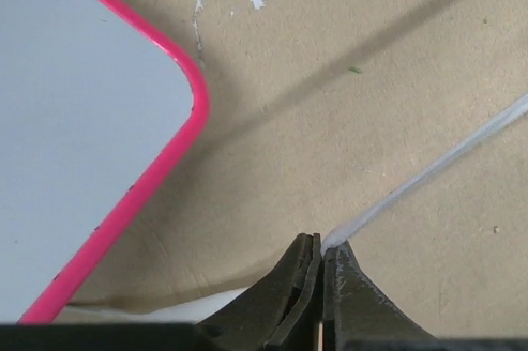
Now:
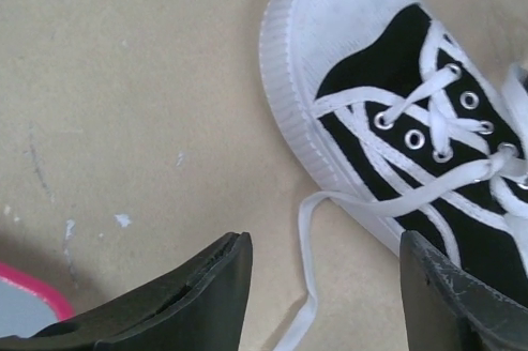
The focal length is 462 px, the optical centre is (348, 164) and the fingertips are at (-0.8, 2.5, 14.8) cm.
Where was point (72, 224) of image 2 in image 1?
out of view
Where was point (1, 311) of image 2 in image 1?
[137, 61]
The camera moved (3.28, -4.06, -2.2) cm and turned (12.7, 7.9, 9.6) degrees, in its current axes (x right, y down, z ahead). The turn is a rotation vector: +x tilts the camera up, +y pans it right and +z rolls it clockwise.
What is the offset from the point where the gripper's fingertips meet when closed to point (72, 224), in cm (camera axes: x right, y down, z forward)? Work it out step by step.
Same point in image 1: out of view, so can't triangulate
Estimated depth ≈ 20.1 cm
Right of the camera ≈ -12.2 cm
Down from the camera ≈ 2.6 cm
From the fingertips = (right, down, depth) - fingertips = (-12.2, 2.6, 20.1) - (-0.8, 2.5, 14.8) = (-11.4, 0.1, 5.3) cm
Between the fingers? no
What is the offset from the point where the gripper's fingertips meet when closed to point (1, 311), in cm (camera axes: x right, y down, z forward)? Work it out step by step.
Same point in image 1: (137, 61)
Lens distortion: small
Without the rotation = (137, 61) rotated by (-12.7, -7.9, -9.6) degrees = (52, 205)
Disparity in y = 205 - 311 = -106 px
Pixels from centre = 205 - 164 = 41 px
Depth = (focal length · move down - pixels from centre · move ahead) / disparity = (462 · (-4.06) - 41 · (-2.2)) / (-106) = (-1875.72 - (-90.2)) / (-106) = -1785.52 / (-106) = 16.8 cm
Right of the camera ≈ -12.8 cm
Down from the camera ≈ 5.5 cm
From the fingertips = (right, down, depth) - fingertips = (-12.8, 5.5, 16.8) - (-0.8, 2.5, 14.8) = (-12.0, 3.0, 2.0) cm
Between the fingers? no
